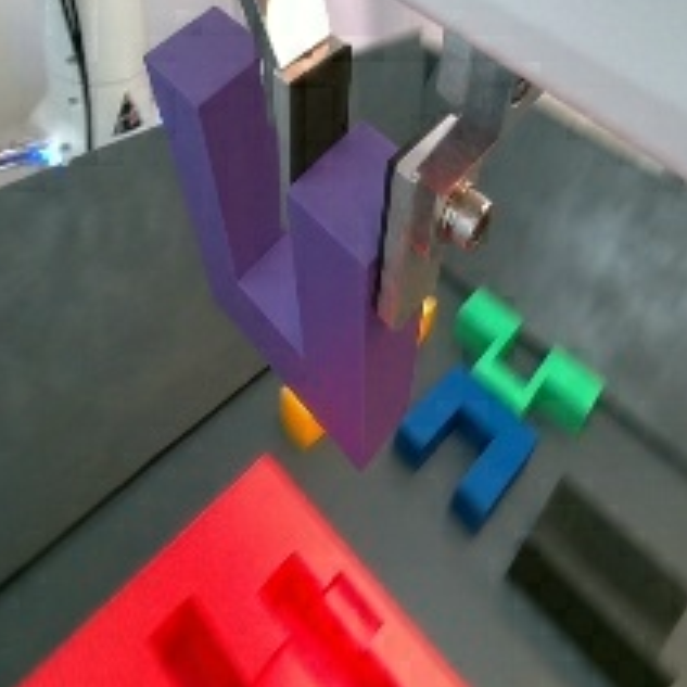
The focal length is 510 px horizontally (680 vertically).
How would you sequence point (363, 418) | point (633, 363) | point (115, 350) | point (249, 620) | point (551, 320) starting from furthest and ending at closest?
point (551, 320) → point (633, 363) → point (115, 350) → point (249, 620) → point (363, 418)

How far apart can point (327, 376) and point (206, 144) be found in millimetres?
72

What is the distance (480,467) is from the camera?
471 millimetres

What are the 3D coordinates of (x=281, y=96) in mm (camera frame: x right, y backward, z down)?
(-16, -130, -47)

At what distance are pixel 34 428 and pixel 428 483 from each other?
34.3 centimetres

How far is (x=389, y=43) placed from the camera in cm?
67.4

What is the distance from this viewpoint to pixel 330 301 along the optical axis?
151 millimetres

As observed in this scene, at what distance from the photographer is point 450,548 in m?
0.454

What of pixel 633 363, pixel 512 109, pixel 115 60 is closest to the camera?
pixel 512 109

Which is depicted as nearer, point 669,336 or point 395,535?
point 395,535

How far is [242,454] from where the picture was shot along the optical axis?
477 mm

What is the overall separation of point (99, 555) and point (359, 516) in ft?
0.720

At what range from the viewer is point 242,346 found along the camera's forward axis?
1.691 ft

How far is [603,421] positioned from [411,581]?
0.936ft

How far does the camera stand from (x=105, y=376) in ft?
1.397

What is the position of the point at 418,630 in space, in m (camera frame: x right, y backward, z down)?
(0.060, -0.407, 0.172)

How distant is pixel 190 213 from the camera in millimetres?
209

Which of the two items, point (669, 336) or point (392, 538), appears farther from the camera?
point (669, 336)

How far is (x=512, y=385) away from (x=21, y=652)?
1.538 feet

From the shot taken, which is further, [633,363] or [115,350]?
[633,363]

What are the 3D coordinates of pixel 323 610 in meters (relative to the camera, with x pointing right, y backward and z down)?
(-0.014, -0.366, 0.145)

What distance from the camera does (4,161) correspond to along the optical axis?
57.6cm

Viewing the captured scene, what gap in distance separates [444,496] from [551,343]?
0.757 feet
